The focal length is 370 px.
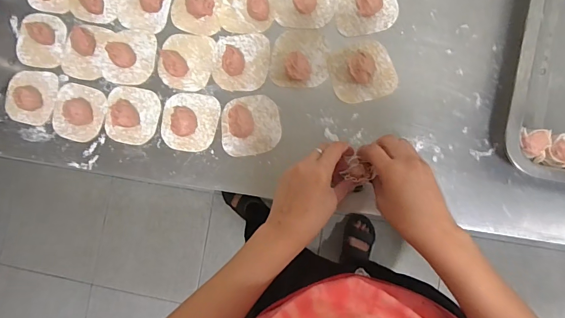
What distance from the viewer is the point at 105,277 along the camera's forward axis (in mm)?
1341

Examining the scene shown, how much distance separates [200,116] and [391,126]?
0.251 metres

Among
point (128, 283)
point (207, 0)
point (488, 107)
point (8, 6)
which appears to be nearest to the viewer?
point (488, 107)

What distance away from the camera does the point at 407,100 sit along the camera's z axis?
0.461 meters

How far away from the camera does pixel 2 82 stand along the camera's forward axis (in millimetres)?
543

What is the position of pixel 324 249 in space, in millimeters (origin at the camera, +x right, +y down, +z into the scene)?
(138, 300, 1220)

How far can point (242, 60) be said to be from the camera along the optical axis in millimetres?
492

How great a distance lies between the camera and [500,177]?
1.433ft

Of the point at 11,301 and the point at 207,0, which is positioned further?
the point at 11,301

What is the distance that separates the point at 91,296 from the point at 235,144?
1186mm

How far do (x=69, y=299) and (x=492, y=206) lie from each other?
144.5 cm

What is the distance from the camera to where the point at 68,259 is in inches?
52.96

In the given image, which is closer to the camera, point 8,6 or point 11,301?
point 8,6

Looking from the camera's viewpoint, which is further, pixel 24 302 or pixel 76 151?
pixel 24 302

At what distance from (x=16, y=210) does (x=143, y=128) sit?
48.02 inches

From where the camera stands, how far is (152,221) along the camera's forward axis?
1313mm

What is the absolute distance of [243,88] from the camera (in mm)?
495

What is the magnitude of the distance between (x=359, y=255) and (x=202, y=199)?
0.570 meters

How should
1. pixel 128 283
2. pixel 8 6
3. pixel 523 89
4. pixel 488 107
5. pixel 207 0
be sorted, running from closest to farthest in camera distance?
pixel 523 89 < pixel 488 107 < pixel 207 0 < pixel 8 6 < pixel 128 283

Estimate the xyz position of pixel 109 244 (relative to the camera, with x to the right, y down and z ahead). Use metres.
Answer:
(-0.624, 0.308, 1.336)

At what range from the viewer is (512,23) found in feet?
1.489

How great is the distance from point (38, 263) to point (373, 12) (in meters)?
1.448

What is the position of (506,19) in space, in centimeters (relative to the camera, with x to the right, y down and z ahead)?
(27.7, -17.3, 45.4)
